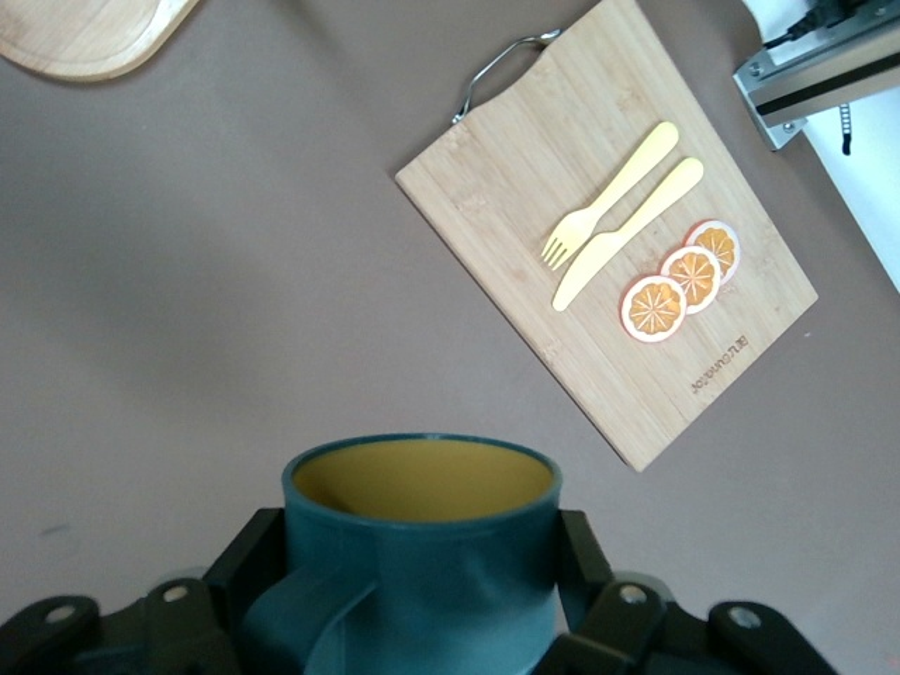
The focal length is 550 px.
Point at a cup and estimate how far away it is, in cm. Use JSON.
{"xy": [419, 535], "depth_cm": 11.8}
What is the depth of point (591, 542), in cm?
13.6
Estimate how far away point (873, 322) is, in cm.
54.4
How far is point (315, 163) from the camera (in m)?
0.40
